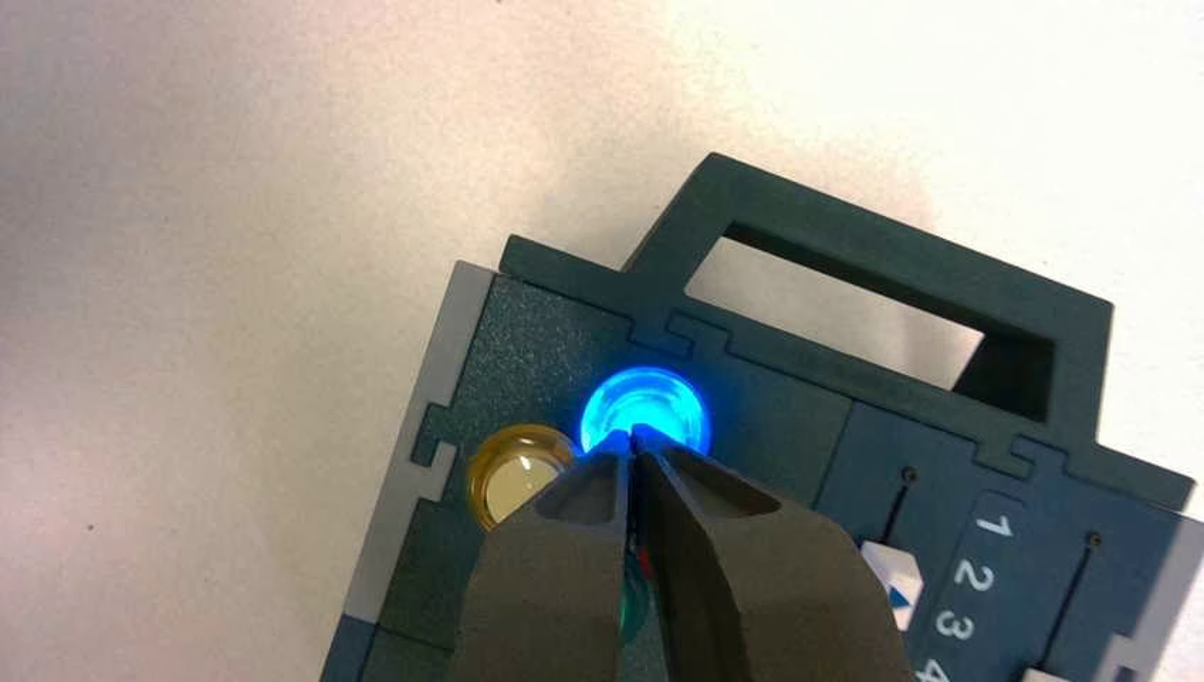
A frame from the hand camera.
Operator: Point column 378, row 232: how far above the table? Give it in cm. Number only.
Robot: 0.0
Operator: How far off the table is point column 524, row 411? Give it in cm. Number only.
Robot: 8.7
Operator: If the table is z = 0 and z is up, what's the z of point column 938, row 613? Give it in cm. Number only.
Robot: 8.8
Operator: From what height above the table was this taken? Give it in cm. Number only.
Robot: 24.0
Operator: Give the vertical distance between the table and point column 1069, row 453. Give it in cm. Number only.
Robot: 8.8
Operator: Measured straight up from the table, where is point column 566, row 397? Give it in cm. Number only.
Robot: 8.7
